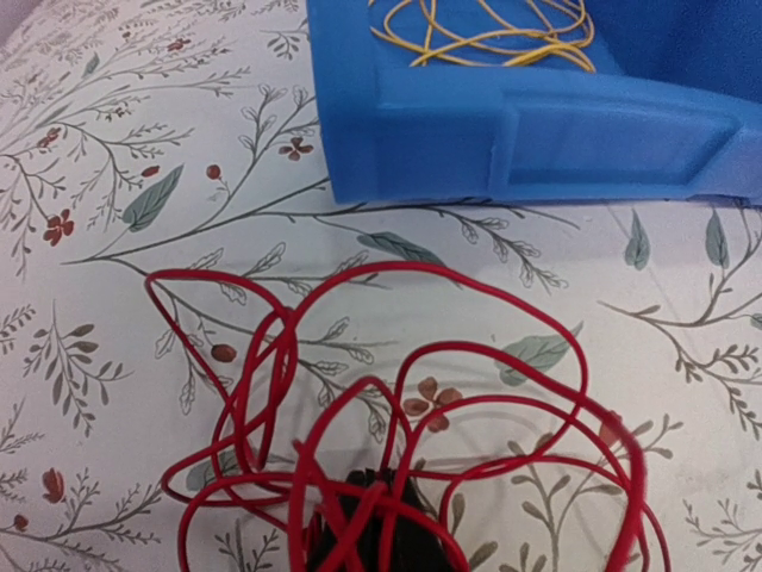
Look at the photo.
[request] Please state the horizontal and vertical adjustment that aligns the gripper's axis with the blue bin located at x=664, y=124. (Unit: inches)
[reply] right: 2.8 and up: 3.5
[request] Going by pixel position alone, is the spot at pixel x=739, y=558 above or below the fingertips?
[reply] below
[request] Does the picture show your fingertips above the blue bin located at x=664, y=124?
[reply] no
